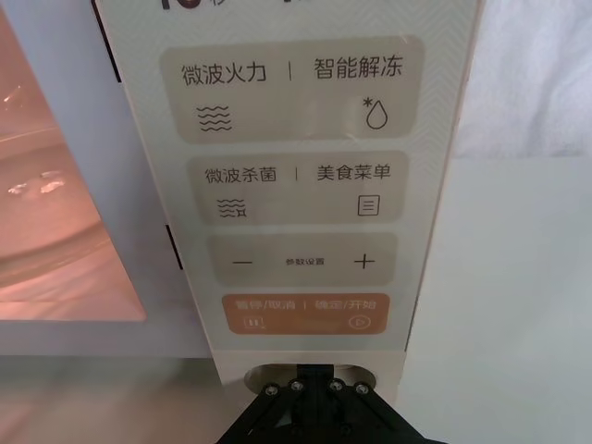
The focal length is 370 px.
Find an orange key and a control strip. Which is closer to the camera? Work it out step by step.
Orange key: pixel (305, 314), depth ≈ 13.2 cm
Control strip: pixel (296, 177), depth ≈ 9.8 cm
Comparison: 9.8 < 13.2
Closer to the camera: control strip
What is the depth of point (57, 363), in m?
0.220
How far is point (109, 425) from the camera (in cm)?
19.0
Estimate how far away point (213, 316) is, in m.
0.135
